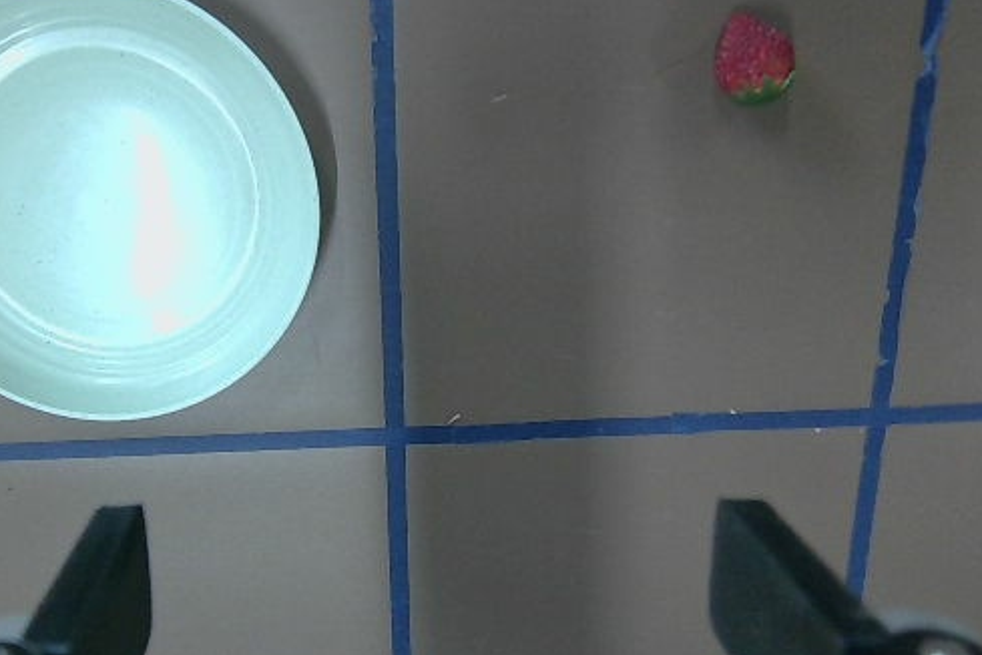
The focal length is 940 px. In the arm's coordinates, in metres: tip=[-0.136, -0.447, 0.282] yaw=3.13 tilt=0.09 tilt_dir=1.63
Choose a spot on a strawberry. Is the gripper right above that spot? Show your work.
Strawberry: pixel (754, 53)
Spot straight below the gripper: (395, 198)
Error right in the picture ≈ 0.148 m
Error up in the picture ≈ 0.063 m
Picture right, in the arm's axes = (cos(yaw), sin(yaw)) = (cos(3.13), sin(3.13)) = (-1.000, 0.012)
Picture up, in the arm's axes = (-sin(yaw), cos(yaw)) = (-0.012, -1.000)
Move = error right × picture right + error up × picture up = 0.148 × (-1.000, 0.012) + 0.063 × (-0.012, -1.000) = (-0.149, -0.061) m
Goal = tip + move = (-0.136, -0.447) + (-0.149, -0.061) = (-0.285, -0.508) m
Distance to move = √((-0.149)² + (-0.061)²) = 0.161 m
Lined up (within 0.02 m)? 0.161 ≥ 0.02, so no
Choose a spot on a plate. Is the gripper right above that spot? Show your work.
Plate: pixel (93, 189)
Spot straight below the gripper: (395, 198)
Error right in the picture ≈ -0.137 m
Error up in the picture ≈ 0.008 m
Picture right, in the arm's axes = (cos(yaw), sin(yaw)) = (cos(3.13), sin(3.13)) = (-1.000, 0.012)
Picture up, in the arm's axes = (-sin(yaw), cos(yaw)) = (-0.012, -1.000)
Move = error right × picture right + error up × picture up = -0.137 × (-1.000, 0.012) + 0.008 × (-0.012, -1.000) = (0.137, -0.010) m
Goal = tip + move = (-0.136, -0.447) + (0.137, -0.010) = (0.001, -0.457) m
Distance to move = √(0.137² + (-0.010)²) = 0.137 m
Lined up (within 0.02 m)? 0.137 ≥ 0.02, so no
